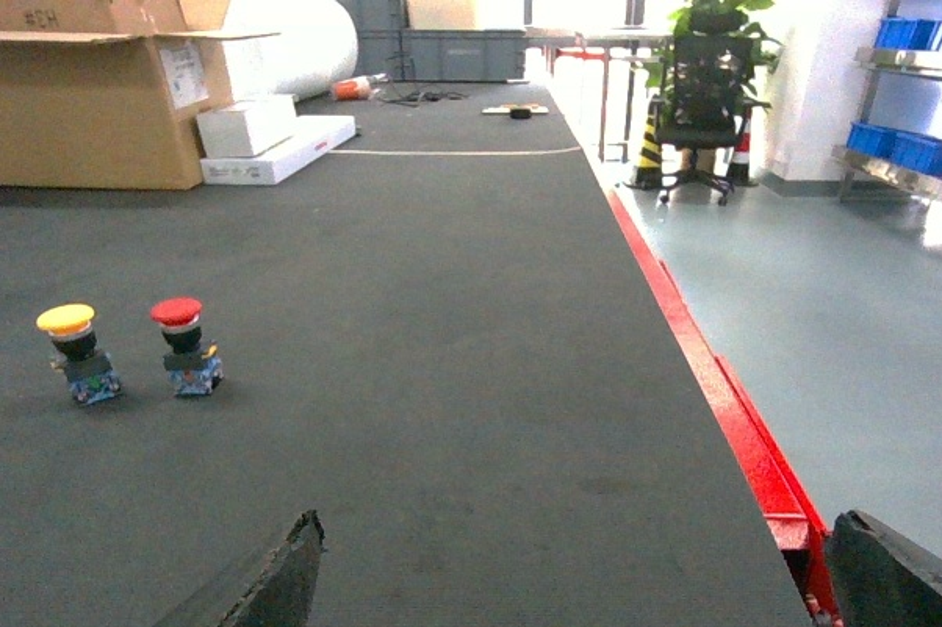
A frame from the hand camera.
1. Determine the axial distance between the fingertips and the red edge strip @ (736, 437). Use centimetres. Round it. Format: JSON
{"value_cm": 34}
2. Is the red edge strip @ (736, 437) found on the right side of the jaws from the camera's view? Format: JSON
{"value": true}
